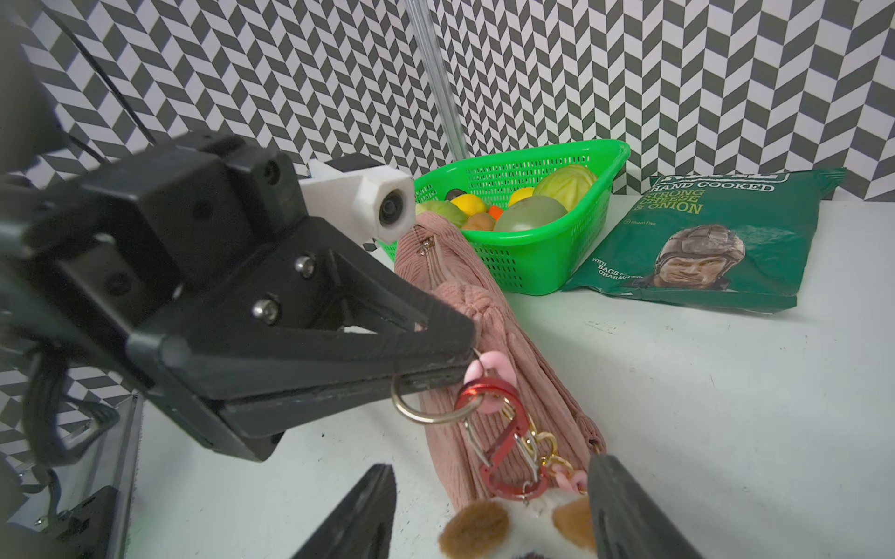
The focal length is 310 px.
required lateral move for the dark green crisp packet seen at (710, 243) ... Right
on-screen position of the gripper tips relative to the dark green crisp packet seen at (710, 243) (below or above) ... Below
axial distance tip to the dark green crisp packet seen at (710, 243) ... 22.1cm
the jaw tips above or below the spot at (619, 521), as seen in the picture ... Above
